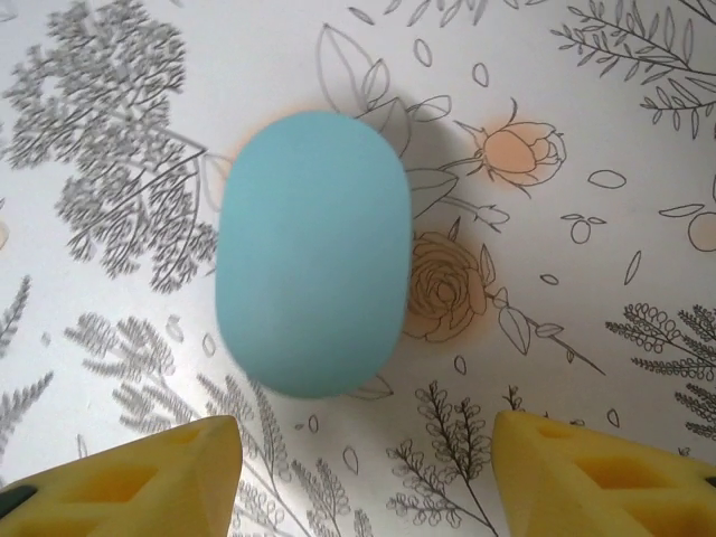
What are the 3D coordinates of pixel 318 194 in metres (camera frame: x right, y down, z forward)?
(-0.009, -0.015, 0.087)

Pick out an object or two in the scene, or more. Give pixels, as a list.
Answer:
- pale blue egg-shaped plastic case (313, 251)

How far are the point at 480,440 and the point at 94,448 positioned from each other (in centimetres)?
10.5

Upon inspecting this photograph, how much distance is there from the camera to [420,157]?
110mm

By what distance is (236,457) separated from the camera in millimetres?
92

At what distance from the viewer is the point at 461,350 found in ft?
0.354

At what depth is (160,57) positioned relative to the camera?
11.9 centimetres

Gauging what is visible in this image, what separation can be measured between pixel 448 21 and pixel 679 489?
107mm

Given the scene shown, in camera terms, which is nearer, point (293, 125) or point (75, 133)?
point (293, 125)

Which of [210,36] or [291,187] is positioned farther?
[210,36]

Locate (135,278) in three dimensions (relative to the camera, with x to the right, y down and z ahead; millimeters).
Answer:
(-62, 3, 119)

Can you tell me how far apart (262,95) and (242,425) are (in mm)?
87

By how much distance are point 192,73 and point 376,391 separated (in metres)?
0.098

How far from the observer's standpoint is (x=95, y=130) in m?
0.121

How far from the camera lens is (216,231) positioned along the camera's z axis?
0.382 feet

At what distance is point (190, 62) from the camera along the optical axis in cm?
11.8

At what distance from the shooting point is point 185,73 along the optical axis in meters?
0.118
